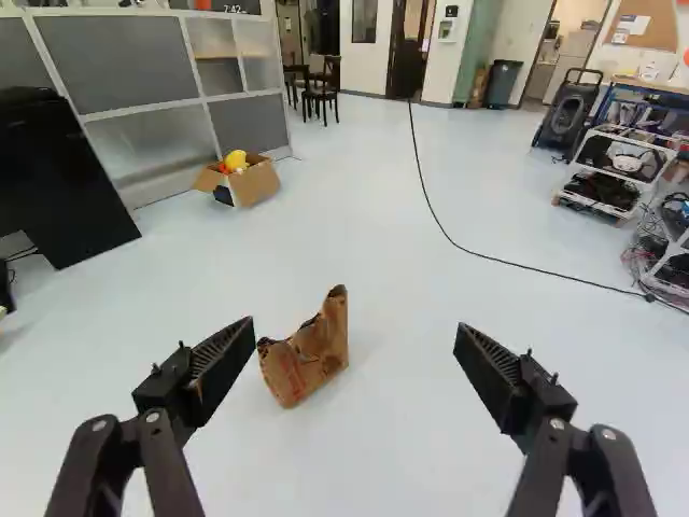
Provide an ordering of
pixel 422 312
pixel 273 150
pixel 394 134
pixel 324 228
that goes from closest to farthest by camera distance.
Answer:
pixel 422 312
pixel 324 228
pixel 273 150
pixel 394 134

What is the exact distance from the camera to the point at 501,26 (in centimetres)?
571.9

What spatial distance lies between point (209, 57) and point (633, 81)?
4.318m

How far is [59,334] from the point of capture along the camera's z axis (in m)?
1.188

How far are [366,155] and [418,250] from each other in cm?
212.6

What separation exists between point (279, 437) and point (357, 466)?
0.288 m

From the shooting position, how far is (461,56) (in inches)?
223.84

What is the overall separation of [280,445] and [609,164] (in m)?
2.978

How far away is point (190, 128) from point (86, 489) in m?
2.759

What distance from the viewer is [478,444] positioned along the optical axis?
90.6cm

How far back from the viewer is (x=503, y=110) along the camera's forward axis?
623.4 cm

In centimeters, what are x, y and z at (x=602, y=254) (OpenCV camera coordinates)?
(171.4, -9.0, 176.7)

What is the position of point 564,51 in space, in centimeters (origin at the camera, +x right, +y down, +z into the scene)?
(450.4, -467.0, 540.1)

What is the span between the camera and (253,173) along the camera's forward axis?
6.942 feet

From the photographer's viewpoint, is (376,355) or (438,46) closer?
(376,355)

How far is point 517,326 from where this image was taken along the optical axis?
4.295ft

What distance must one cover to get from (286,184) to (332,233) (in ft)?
3.420

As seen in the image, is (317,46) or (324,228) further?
(317,46)

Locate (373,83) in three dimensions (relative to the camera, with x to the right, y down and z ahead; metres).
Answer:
(0.485, -5.255, 7.360)

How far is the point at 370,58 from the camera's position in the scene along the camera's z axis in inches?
278.07

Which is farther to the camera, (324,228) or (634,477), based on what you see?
(324,228)

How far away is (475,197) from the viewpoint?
8.128 ft

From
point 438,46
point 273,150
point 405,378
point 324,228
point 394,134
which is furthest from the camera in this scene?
point 438,46
